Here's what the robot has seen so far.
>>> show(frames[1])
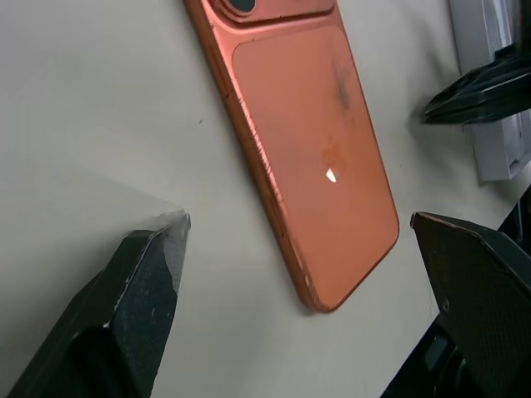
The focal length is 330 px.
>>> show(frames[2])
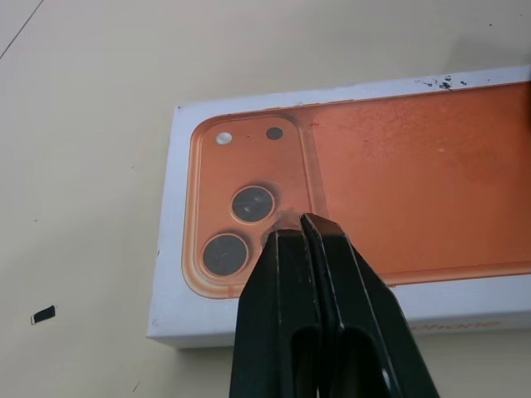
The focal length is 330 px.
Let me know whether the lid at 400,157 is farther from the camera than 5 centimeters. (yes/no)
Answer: Yes
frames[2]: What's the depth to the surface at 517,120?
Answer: 12.5 centimeters
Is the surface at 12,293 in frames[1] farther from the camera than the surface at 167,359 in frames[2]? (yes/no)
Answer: No
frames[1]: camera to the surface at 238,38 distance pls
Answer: 10.7 centimeters
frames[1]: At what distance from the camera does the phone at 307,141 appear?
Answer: 12.6 centimeters
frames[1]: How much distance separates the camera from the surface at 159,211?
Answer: 9.8 centimeters
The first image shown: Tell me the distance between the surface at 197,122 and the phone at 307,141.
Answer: 4.3 centimeters
